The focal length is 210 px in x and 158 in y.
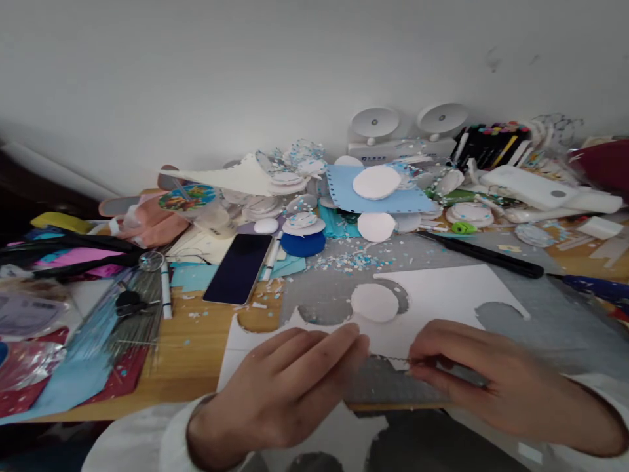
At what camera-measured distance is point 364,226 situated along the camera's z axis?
1.228 ft

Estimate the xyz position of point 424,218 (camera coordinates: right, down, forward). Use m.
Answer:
(0.219, -0.048, 0.400)

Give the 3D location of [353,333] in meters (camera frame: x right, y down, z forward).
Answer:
(0.028, 0.092, 0.147)

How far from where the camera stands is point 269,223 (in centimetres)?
42.5

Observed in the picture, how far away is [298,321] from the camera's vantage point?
29.6 centimetres

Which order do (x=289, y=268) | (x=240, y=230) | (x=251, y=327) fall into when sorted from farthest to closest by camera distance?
(x=240, y=230) → (x=289, y=268) → (x=251, y=327)

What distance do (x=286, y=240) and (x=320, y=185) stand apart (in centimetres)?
17.1

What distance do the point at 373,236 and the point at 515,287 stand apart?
233 millimetres

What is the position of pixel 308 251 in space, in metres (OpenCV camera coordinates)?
(-0.010, 0.038, 0.383)

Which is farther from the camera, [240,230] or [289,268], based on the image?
[240,230]

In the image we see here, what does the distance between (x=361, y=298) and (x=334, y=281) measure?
60 mm

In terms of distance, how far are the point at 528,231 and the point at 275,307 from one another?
45.8cm

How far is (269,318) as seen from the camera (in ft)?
1.012

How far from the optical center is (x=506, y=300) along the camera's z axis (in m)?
0.281

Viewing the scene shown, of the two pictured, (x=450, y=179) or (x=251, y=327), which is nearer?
(x=251, y=327)

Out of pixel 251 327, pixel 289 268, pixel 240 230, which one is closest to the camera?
pixel 251 327

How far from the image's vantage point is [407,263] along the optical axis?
34.4 cm

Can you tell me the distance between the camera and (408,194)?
381 millimetres

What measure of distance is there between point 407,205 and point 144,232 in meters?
0.493

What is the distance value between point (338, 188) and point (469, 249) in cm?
27.0

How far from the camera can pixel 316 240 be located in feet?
1.300

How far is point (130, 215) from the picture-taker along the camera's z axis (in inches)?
18.53
